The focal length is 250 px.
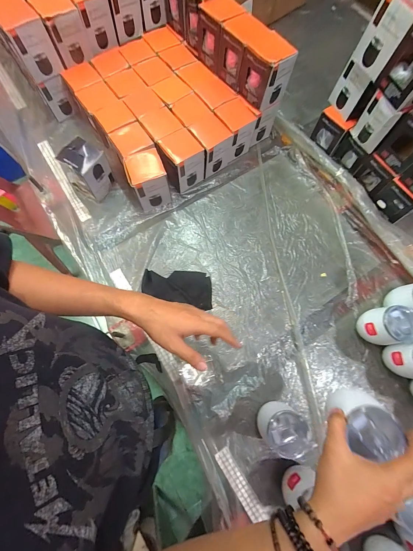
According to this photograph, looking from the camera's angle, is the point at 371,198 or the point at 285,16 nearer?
the point at 371,198

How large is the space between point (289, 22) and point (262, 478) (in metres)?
1.558

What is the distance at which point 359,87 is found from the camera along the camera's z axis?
61.7 centimetres

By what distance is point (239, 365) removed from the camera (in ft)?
2.010

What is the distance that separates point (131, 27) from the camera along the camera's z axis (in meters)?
0.741

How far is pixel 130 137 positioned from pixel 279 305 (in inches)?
24.14

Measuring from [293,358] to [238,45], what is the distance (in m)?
0.802

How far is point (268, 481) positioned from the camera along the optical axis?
53.2 cm

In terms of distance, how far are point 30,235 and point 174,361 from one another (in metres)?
0.963

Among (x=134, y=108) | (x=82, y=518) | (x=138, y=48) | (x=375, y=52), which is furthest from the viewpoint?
(x=138, y=48)

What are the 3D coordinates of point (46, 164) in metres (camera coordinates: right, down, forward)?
(-0.510, -0.354, 0.791)

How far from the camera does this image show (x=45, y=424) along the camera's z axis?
8.67 inches

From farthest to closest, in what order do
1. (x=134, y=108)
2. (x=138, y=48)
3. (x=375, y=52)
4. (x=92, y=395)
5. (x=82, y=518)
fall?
(x=138, y=48)
(x=134, y=108)
(x=375, y=52)
(x=92, y=395)
(x=82, y=518)

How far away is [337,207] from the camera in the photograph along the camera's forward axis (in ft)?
2.584

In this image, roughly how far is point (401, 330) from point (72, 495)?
642 millimetres

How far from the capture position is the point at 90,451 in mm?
260

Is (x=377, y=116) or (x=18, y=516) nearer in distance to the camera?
(x=18, y=516)

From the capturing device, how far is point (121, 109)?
2.279 ft

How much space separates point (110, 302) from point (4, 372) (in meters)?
0.171

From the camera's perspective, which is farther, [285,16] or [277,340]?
[285,16]

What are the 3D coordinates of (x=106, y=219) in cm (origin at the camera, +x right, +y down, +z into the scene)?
(-29.2, -16.2, 72.4)

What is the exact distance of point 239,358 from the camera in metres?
0.617

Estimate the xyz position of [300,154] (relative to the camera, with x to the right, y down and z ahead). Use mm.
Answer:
(306, -393, 808)
